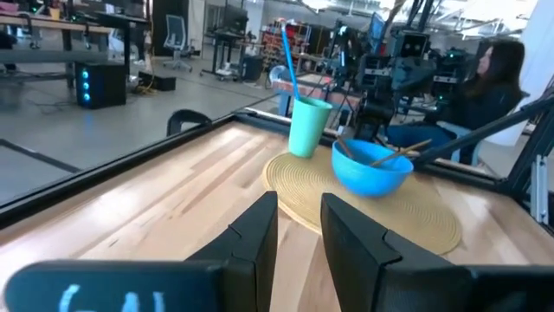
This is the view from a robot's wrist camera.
Prompt: Looking at the green cup at column 312, row 108, how wide is it, in inches? Roughly is fine. Digits only.
Response: 3

Prompt: Longest side of the green cup at column 312, row 108 — how long, in inches? Roughly is fine. Digits only.
Response: 6

Prompt: What distance separates the blue bowl at column 368, row 181 from the camera, in inches? Roughly is fine. Digits only.
Response: 19

Prompt: What is the depth value of the green cup at column 312, row 108, in inches? Roughly is fine. Digits only.
Response: 23

